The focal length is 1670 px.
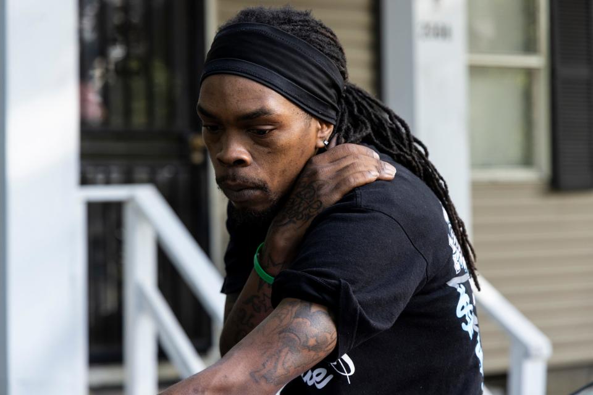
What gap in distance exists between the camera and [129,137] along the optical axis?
1002 centimetres

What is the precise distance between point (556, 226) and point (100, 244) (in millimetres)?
4179

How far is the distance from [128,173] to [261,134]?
22.0ft

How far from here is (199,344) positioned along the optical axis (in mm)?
10266

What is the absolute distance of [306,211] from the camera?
3.30 metres

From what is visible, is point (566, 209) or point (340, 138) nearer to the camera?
point (340, 138)

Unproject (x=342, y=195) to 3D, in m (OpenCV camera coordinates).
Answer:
(0.09, 0.00, 3.21)

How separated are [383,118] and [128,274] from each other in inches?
148

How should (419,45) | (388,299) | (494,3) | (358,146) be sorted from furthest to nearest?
(494,3)
(419,45)
(358,146)
(388,299)

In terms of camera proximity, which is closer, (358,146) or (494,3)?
(358,146)

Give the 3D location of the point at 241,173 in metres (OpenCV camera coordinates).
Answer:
(-0.11, -0.05, 3.38)

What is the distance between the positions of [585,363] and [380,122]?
9336 mm

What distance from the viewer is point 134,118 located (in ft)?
33.1

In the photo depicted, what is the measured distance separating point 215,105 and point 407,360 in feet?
2.05

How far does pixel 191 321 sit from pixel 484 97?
11.1 feet

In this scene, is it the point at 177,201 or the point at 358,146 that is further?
the point at 177,201

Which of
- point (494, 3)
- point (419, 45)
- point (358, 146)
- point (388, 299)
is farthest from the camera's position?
point (494, 3)

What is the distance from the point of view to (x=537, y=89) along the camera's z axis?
12.6 meters

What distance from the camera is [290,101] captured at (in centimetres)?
331

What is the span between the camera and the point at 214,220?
33.8ft

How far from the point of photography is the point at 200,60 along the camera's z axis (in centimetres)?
1025

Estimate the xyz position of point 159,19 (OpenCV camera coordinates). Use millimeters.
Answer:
(-839, -1088, 10195)

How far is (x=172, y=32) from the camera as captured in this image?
1023cm
